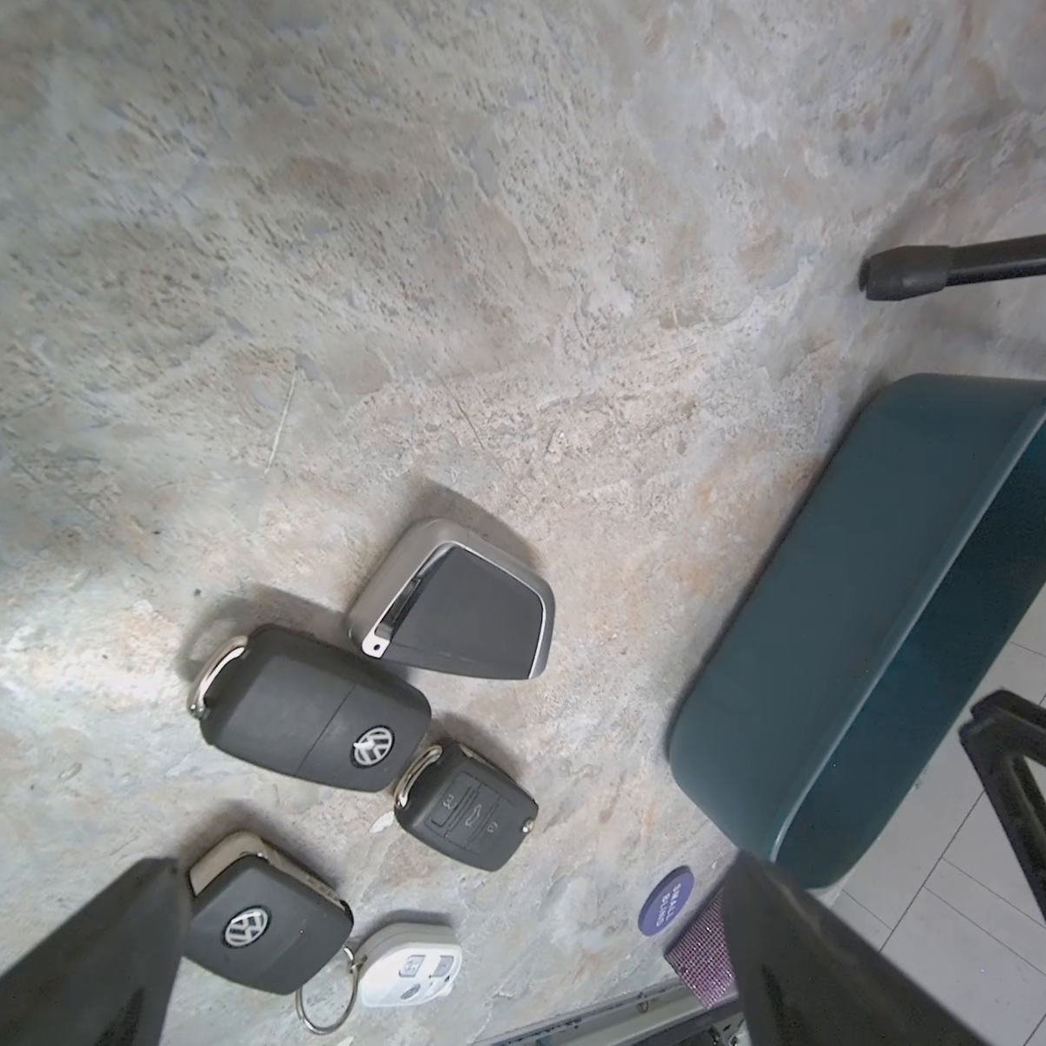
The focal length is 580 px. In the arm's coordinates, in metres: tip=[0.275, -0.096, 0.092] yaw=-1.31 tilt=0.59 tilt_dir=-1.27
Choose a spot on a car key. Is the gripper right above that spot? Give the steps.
Car key: pixel (297, 706)
Spot straight below the gripper: (310, 663)
Offset right in the picture ≈ -0.005 m
Offset up in the picture ≈ -0.010 m
Picture right, in the arm's axes = (cos(yaw), sin(yaw)) = (cos(-1.31), sin(-1.31)) = (0.258, -0.966)
Picture up, in the arm's axes = (-sin(yaw), cos(yaw)) = (0.966, 0.258)
Move = offset right * picture right + offset up * picture up = -0.005 * (0.258, -0.966) + (-0.010) * (0.966, 0.258) = (-0.011, 0.002) m
Goal = tip + move = (0.275, -0.096) + (-0.011, 0.002) = (0.264, -0.094) m
Length of the move = sqrt((-0.011)^2 + 0.002^2) = 0.011 m
Lined up (within 0.02 m)? 0.011 < 0.02, so yes
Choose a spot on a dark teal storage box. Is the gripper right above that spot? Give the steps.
Dark teal storage box: pixel (930, 532)
Spot straight below the gripper: (310, 663)
Offset right in the picture ≈ 0.232 m
Offset up in the picture ≈ -0.007 m (measured in the arm's xy plane; from this camera angle, the point appears above the landing spot)
Picture right, in the arm's axes = (cos(yaw), sin(yaw)) = (cos(-1.31), sin(-1.31)) = (0.258, -0.966)
Picture up, in the arm's axes = (-sin(yaw), cos(yaw)) = (0.966, 0.258)
Move = offset right * picture right + offset up * picture up = 0.232 * (0.258, -0.966) + (-0.007) * (0.966, 0.258) = (0.053, -0.226) m
Goal = tip + move = (0.275, -0.096) + (0.053, -0.226) = (0.328, -0.322) m
Length of the move = sqrt(0.053^2 + (-0.226)^2) = 0.232 m
Lined up (within 0.02 m)? 0.232 >= 0.02, so no
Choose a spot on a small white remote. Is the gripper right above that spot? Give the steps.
Small white remote: pixel (407, 956)
Spot straight below the gripper: (310, 663)
Offset right in the picture ≈ 0.024 m
Offset up in the picture ≈ -0.139 m
Picture right, in the arm's axes = (cos(yaw), sin(yaw)) = (cos(-1.31), sin(-1.31)) = (0.258, -0.966)
Picture up, in the arm's axes = (-sin(yaw), cos(yaw)) = (0.966, 0.258)
Move = offset right * picture right + offset up * picture up = 0.024 * (0.258, -0.966) + (-0.139) * (0.966, 0.258) = (-0.128, -0.059) m
Goal = tip + move = (0.275, -0.096) + (-0.128, -0.059) = (0.147, -0.155) m
Length of the move = sqrt((-0.128)^2 + (-0.059)^2) = 0.141 m
Lined up (within 0.02 m)? 0.141 >= 0.02, so no
